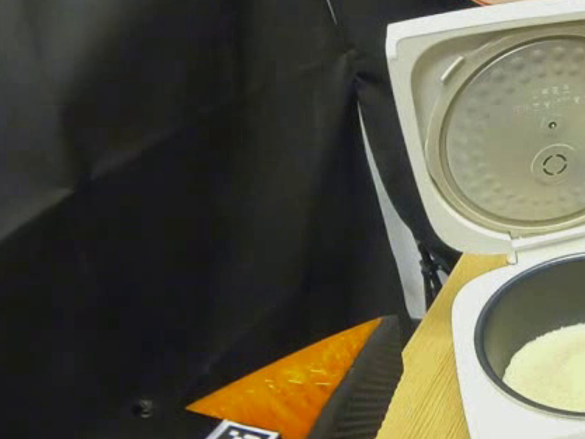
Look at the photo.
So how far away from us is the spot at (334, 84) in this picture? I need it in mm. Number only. 973
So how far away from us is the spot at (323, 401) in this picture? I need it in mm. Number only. 109
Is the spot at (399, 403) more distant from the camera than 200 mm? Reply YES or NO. YES.
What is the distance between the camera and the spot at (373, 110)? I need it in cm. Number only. 102.1
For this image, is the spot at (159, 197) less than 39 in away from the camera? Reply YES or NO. YES.
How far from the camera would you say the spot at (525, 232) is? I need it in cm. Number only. 37.9
